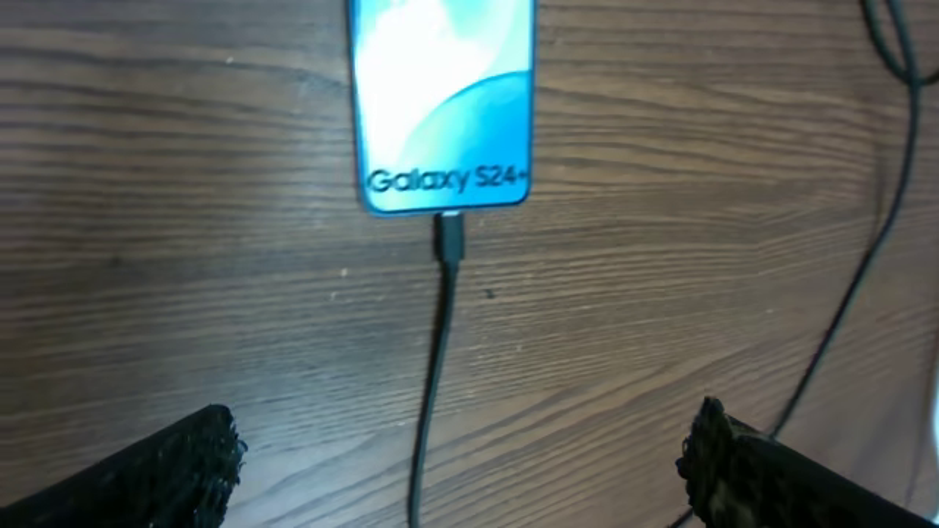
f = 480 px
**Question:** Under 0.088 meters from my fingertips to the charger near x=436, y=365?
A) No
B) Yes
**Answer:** A

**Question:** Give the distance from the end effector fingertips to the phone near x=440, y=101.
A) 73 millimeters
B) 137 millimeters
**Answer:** B

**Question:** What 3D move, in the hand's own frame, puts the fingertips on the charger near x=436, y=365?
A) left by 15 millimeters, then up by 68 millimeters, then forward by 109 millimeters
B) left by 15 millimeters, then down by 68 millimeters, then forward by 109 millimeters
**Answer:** B

